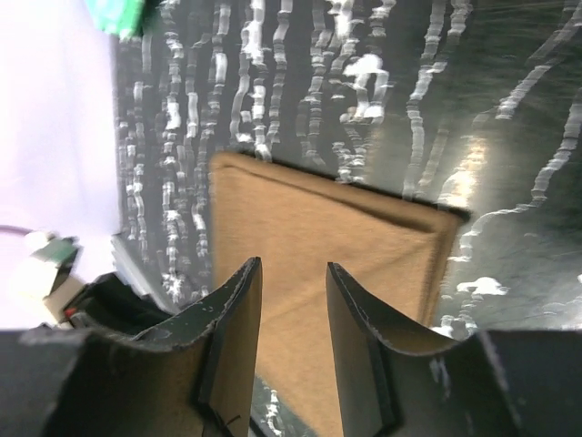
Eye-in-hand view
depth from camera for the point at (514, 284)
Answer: Around 7.3 inches.
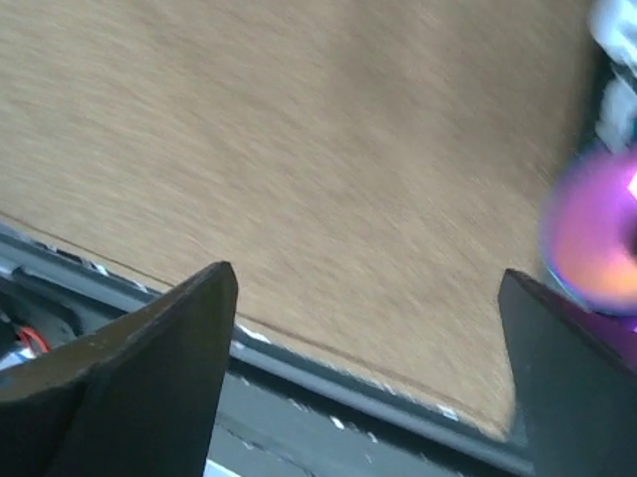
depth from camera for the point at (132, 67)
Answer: Around 9.3 inches.
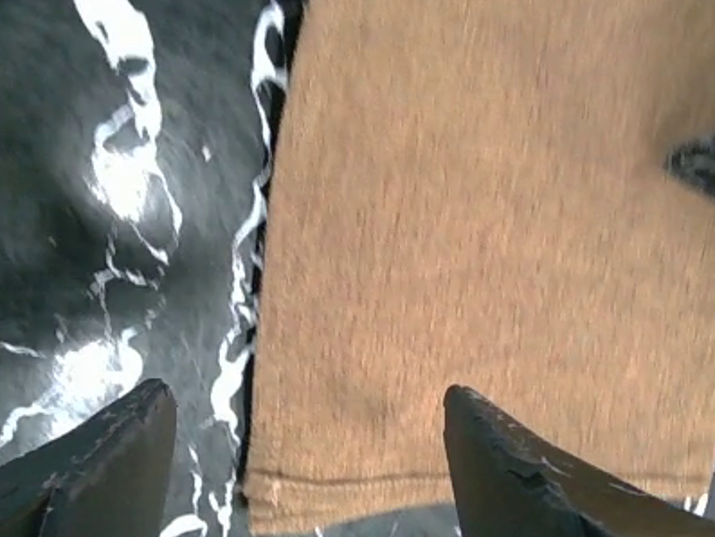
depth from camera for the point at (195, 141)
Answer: Around 8.2 inches.
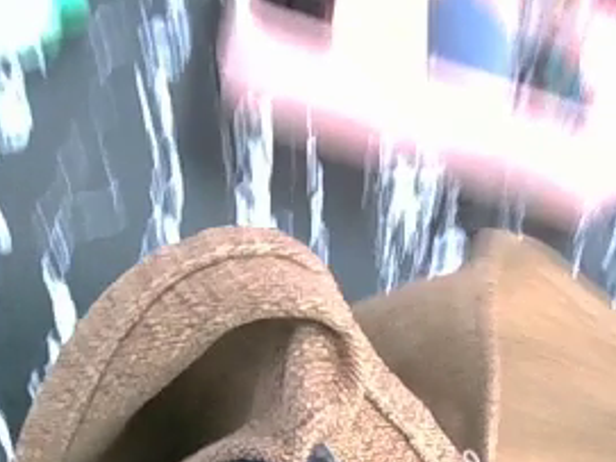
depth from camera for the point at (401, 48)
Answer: Around 22.8 inches.
